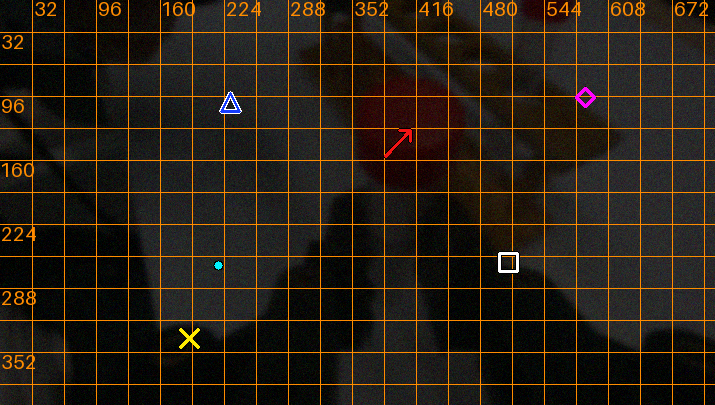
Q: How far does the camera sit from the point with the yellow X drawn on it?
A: 5.5 centimeters
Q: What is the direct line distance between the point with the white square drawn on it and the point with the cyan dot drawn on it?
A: 17.5 centimeters
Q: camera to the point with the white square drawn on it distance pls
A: 22.0 centimeters
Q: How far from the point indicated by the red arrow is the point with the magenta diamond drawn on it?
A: 32.2 centimeters
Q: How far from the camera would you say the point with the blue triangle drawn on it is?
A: 31.1 centimeters
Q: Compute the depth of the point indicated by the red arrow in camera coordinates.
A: 5.6 centimeters
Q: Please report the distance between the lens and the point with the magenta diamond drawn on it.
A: 30.8 centimeters
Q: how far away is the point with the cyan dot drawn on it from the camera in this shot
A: 22.1 centimeters
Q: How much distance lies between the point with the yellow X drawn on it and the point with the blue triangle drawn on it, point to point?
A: 28.8 centimeters
